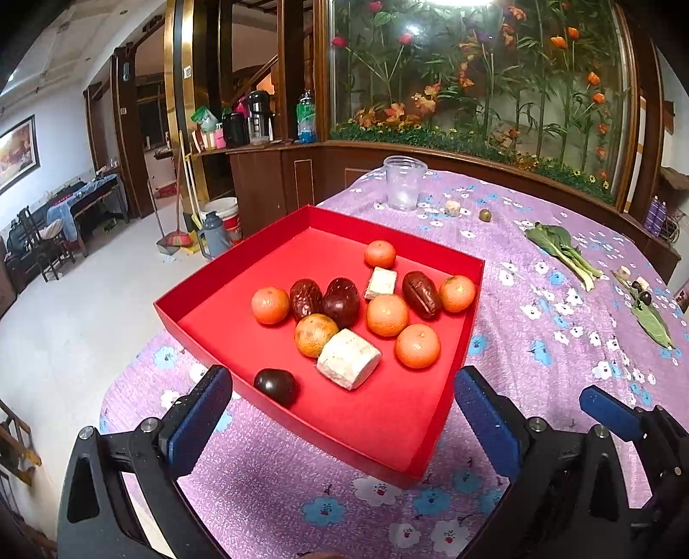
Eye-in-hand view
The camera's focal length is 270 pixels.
Find the depth of the point at 197,138. Round it. Tell me briefly. Approximately 146 cm.
Between the dark plum at 276,386 and the point at 241,224, which is further from where the shot was taken? Answer in a sentence. The point at 241,224 sits farther back.
Check if the point at 352,317 is closer to camera than the point at 270,136. Yes or no? yes
